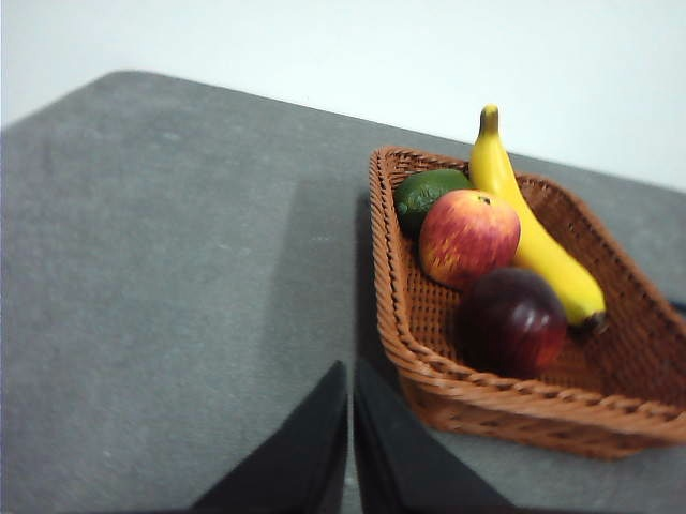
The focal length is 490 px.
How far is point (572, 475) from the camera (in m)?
0.263
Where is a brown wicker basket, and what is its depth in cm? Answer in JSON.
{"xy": [429, 365], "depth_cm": 21.8}
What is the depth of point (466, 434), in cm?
26.9
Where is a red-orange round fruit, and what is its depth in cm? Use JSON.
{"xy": [467, 235], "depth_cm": 33.0}
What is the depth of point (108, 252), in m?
0.328
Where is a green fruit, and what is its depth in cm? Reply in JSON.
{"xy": [423, 196], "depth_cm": 39.0}
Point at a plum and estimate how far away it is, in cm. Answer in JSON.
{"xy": [516, 321], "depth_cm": 26.9}
